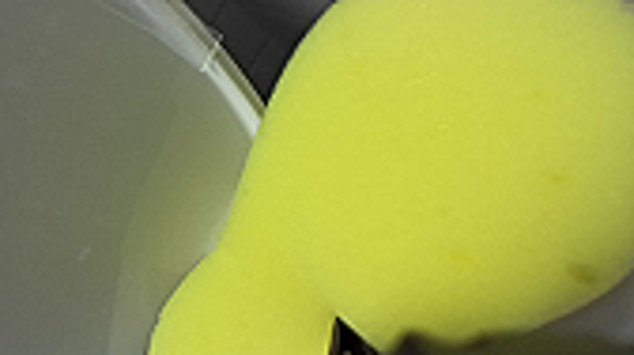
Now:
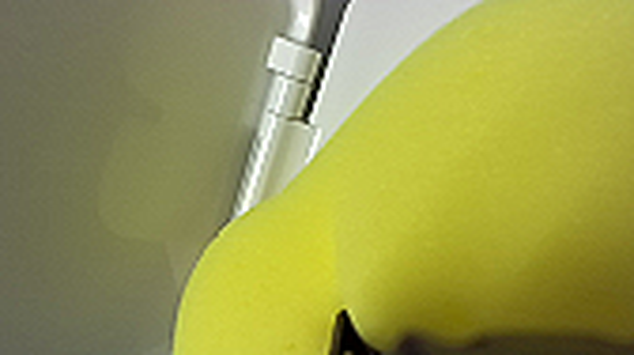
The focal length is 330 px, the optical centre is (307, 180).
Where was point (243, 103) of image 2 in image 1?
[207, 236]
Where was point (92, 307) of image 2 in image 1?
out of view
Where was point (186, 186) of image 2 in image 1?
[136, 299]
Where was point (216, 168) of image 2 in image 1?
[169, 286]
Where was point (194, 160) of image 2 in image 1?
[150, 277]
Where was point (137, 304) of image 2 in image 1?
out of view
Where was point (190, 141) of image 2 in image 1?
[151, 261]
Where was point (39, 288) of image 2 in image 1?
out of view
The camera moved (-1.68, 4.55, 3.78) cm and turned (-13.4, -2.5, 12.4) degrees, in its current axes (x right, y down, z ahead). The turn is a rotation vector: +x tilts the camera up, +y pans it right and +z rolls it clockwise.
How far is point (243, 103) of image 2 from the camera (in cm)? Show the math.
Same point in image 1: (207, 236)
Lens distortion: small
Without the rotation = (207, 236) rotated by (13.4, 2.5, -12.4) degrees = (230, 177)
Shift in y = 177 − 103 = 74 px
Pixels from centre = 177 − 180 = -3 px
Depth = (focal length × move down − pixels from centre × move ahead) ÷ shift = (330 × 4.55 − (-3) × 3.78) ÷ 74 = (1501.5 − (-11.34)) ÷ 74 = 1512.84 ÷ 74 = 20.4 cm
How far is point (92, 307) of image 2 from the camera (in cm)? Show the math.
Same point in image 1: out of view, so can't triangulate
Depth by eye ≈ 20.8 cm
